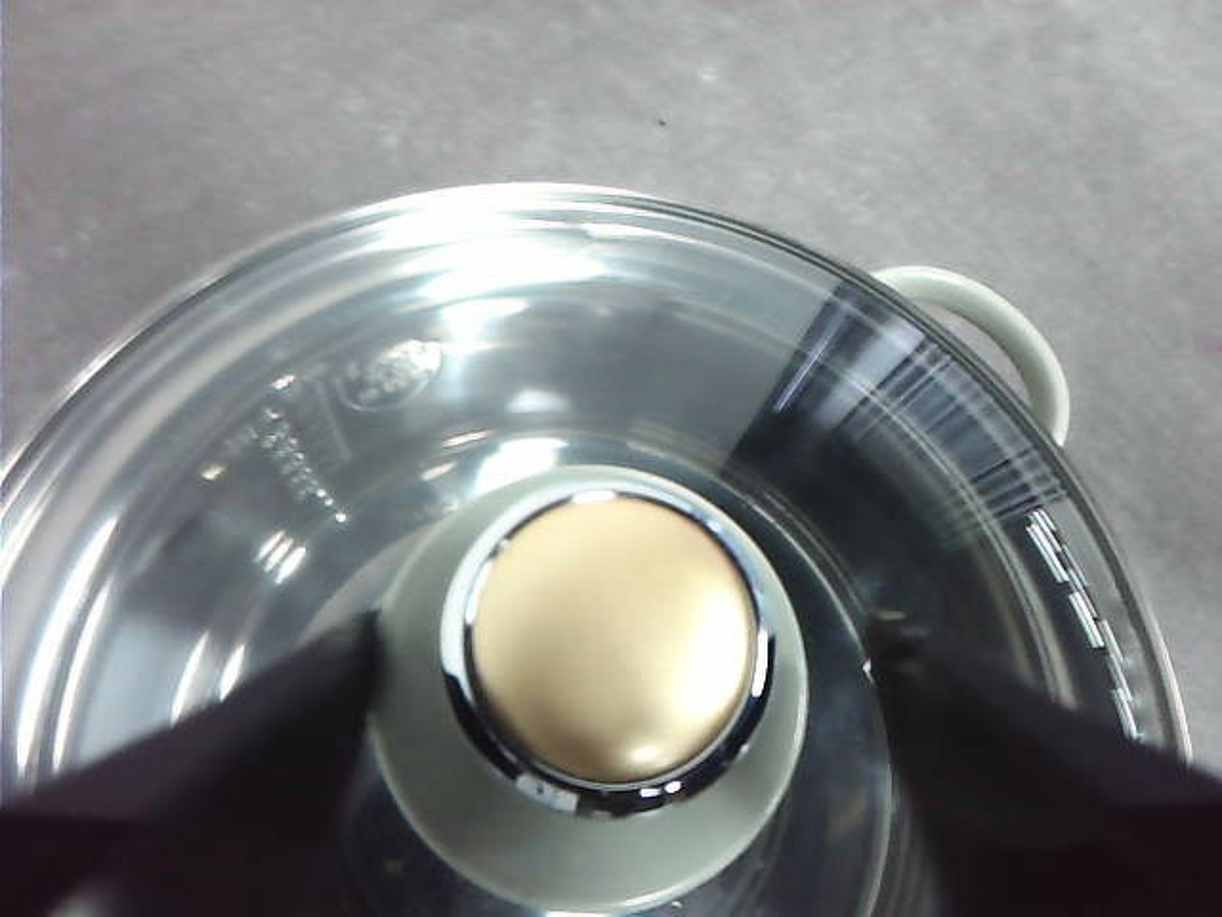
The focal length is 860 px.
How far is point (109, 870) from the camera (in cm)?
7.0
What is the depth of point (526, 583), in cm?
11.7
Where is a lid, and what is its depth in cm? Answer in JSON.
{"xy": [426, 352], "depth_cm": 21.5}
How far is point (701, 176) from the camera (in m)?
0.395
